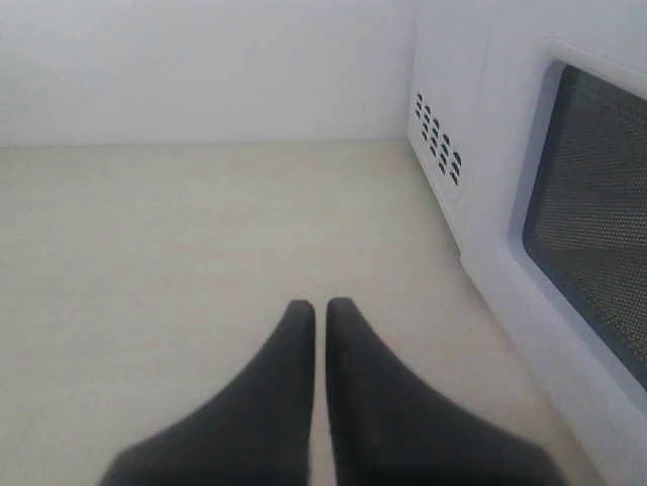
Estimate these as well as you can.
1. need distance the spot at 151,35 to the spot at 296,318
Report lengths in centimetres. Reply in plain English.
Straight-line distance, the spot at 151,35 to the spot at 296,318: 58.3 cm.
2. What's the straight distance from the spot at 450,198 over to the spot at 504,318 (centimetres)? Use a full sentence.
The straight-line distance between the spot at 450,198 and the spot at 504,318 is 12.2 cm.
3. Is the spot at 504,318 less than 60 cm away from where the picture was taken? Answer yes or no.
yes
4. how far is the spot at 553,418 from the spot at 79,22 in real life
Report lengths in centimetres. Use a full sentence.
The segment joining the spot at 79,22 and the spot at 553,418 has a length of 61.5 cm.
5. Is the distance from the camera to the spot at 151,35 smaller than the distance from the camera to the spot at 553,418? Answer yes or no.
no
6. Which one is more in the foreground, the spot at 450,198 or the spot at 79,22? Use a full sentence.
Between the spot at 450,198 and the spot at 79,22, the one that comes first in depth is the spot at 450,198.
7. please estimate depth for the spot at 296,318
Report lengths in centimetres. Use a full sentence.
The camera sees the spot at 296,318 at a depth of 10.3 cm.
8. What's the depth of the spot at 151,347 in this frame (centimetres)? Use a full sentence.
The distance between the lens and the spot at 151,347 is 36.6 cm.
